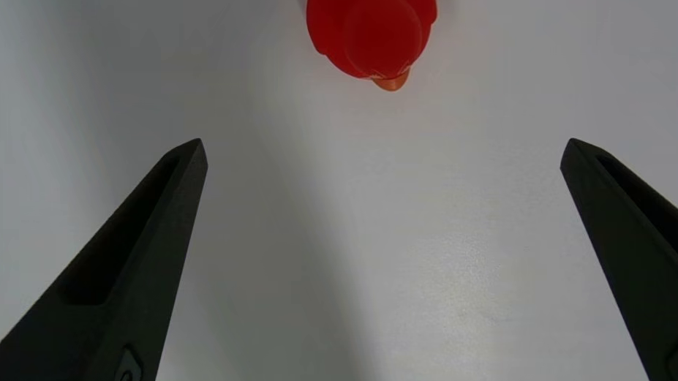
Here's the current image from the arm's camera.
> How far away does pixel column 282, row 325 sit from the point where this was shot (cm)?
Roughly 22.4 centimetres from the viewpoint.
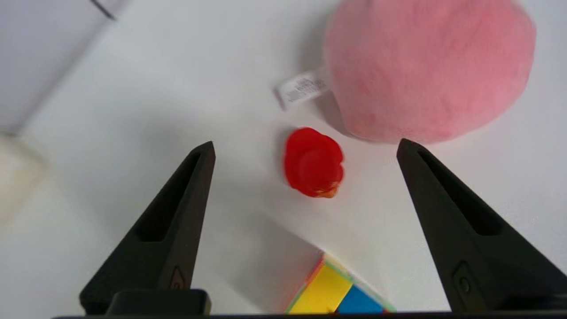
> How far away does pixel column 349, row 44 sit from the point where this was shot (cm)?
Roughly 18.5 centimetres from the viewpoint.
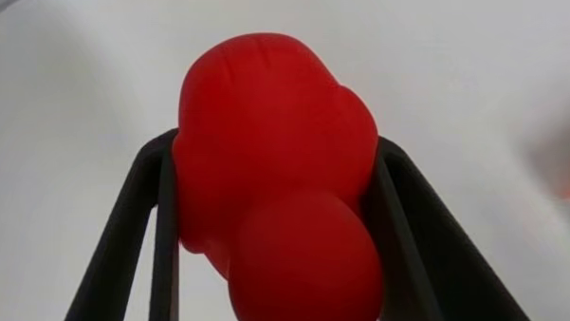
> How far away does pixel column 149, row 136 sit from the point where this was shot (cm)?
Roughly 36.2 centimetres from the viewpoint.
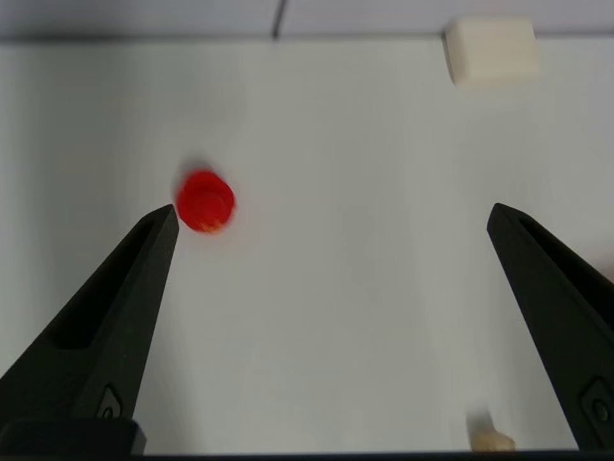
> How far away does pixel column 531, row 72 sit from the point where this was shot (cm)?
Roughly 41.8 centimetres from the viewpoint.
